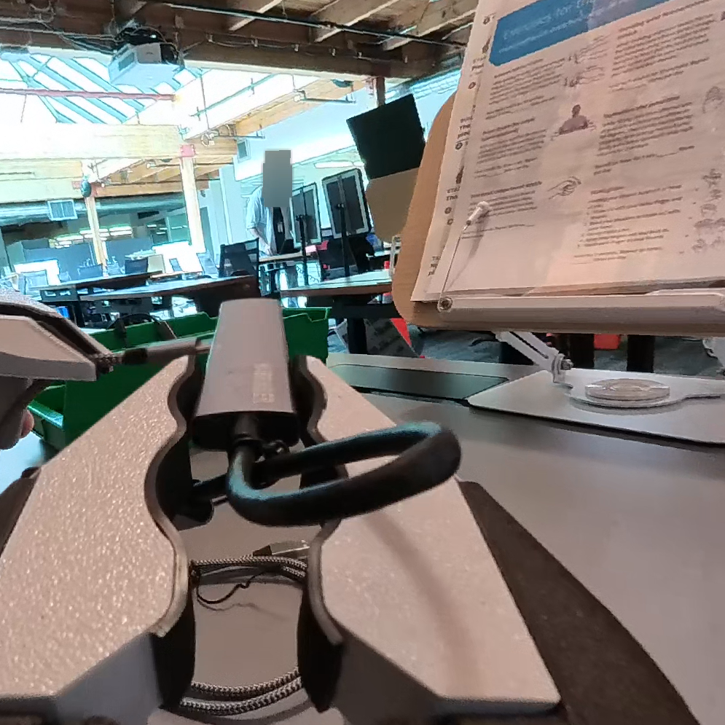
Input: Say the depth of the point at (519, 616). Report lengths in inches. Number only.
Output: 2.9
Input: Out of the point at (541, 229) and the point at (571, 598), which one is the farther away?
Output: point at (541, 229)
Input: Now find how far the point at (519, 616) is from the point at (350, 568). Report lengths in inches. Number only.
Output: 0.8
Input: depth of the point at (17, 432)
Report lengths in inches. Number only.
Output: 7.9
Input: Let me know the depth of the point at (350, 568). Report lengths in inches. Number only.
Output: 3.0
Input: How far does the point at (2, 655) lie from the point of view of this shot? Report lengths in inches. Number only.
Output: 2.2
